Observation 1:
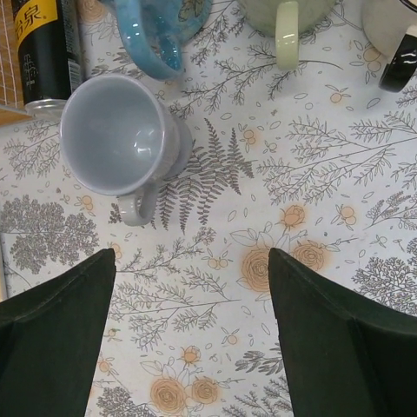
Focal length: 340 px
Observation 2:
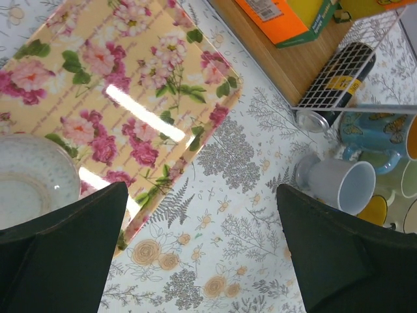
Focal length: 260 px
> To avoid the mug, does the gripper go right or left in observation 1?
right
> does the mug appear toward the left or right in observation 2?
right
